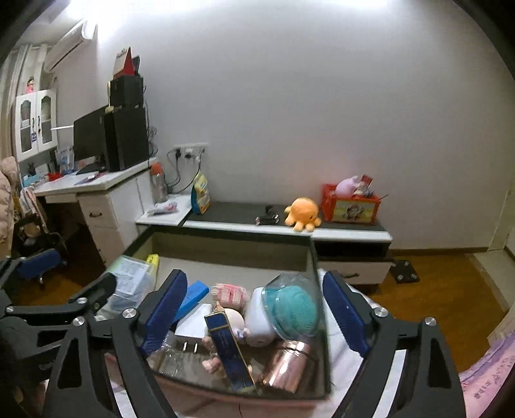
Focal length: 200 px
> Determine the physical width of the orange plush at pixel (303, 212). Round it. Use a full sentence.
The span of the orange plush at pixel (303, 212) from edge to edge is 15 centimeters.
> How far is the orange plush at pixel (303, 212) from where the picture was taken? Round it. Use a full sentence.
The z-distance from the camera to the orange plush at pixel (303, 212) is 96 centimeters.
